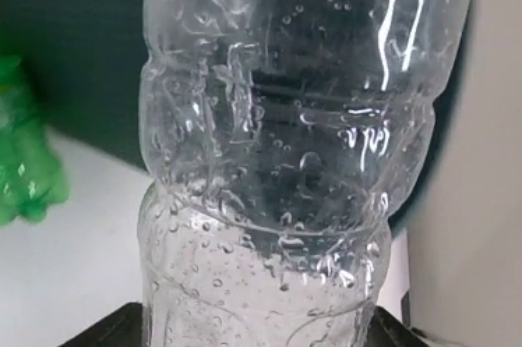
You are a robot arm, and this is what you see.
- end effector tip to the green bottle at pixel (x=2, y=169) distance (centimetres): 26
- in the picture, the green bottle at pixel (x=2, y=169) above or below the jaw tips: above
